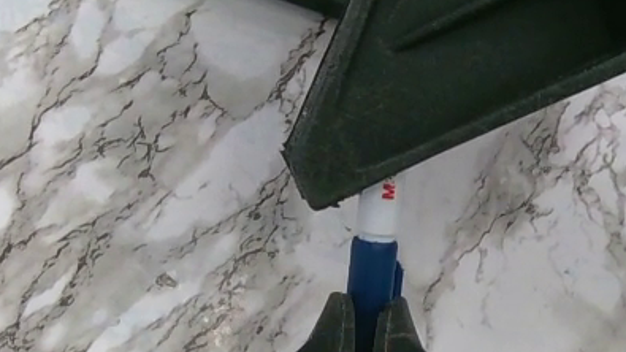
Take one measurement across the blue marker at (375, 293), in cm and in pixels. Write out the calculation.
Actual span ≈ 1.2 cm
Edges: (349, 293), (400, 293)
Span in pixels = 400 - 349 = 51 px
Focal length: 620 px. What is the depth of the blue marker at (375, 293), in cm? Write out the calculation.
Distance = focal length × actual span / span in pixels = 620 × 1.2 / 51 = 14.6 cm
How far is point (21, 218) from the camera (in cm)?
21.7
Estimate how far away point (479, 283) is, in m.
0.265
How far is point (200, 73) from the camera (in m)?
0.256
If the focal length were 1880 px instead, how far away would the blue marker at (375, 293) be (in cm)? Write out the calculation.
Distance = focal length × actual span / span in pixels = 1880 × 1.2 / 51 = 44.2 cm
